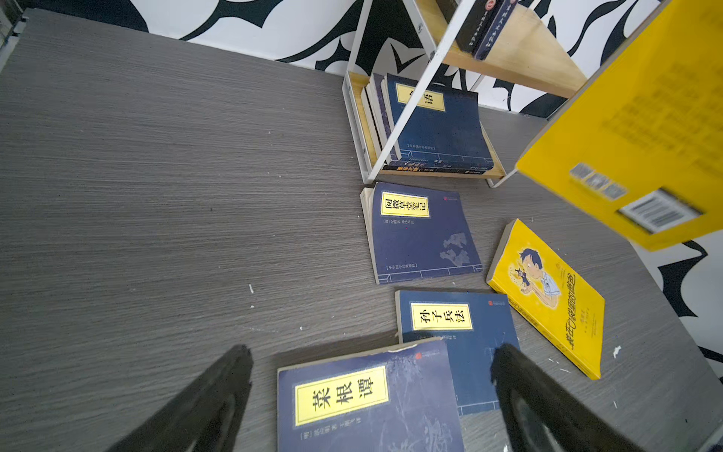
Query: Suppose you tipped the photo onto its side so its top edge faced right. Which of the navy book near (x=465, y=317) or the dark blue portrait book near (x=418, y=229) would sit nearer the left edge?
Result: the navy book
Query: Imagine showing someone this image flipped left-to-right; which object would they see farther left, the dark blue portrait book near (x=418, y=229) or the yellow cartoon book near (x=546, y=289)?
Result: the yellow cartoon book
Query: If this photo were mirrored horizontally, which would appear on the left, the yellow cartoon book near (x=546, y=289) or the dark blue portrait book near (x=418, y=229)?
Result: the yellow cartoon book
